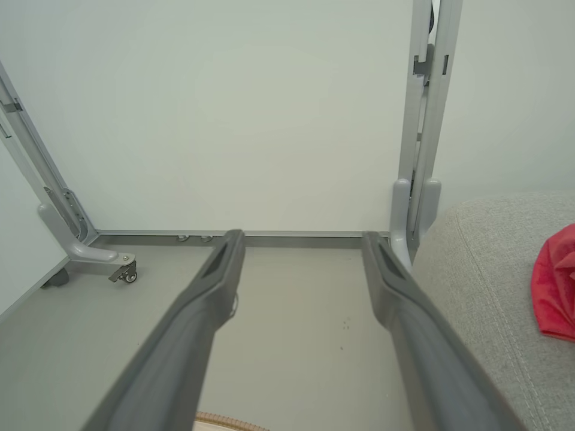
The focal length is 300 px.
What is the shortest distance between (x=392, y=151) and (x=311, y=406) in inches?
23.35

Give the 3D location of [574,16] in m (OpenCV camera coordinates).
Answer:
(0.521, -0.364, 0.504)

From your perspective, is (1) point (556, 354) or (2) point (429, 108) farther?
(2) point (429, 108)

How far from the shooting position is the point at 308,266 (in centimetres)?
87.3

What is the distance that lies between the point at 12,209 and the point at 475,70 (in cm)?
115.0

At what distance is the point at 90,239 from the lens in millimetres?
1015

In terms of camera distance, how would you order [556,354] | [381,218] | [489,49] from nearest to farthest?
[556,354] → [489,49] → [381,218]

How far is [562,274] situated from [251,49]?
2.155ft

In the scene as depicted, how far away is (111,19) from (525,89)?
895mm

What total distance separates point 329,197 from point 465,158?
1.105 feet

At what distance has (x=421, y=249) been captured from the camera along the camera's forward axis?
0.497 meters

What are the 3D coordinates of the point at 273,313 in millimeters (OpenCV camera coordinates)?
(-35, 257, 742)

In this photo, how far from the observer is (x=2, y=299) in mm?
717

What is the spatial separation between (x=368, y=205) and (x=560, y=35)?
1.648ft

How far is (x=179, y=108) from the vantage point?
74.4 centimetres

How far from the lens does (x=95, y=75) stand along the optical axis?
28.90 inches

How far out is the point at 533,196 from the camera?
0.409 metres

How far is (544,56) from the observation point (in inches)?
21.58

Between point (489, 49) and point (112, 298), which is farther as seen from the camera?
point (112, 298)

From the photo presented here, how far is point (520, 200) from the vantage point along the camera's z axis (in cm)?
40.1

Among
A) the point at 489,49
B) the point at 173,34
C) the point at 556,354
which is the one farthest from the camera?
the point at 173,34

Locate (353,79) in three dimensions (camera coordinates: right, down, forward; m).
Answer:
(0.142, -0.293, 0.641)

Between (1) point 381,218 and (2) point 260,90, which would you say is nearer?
(2) point 260,90
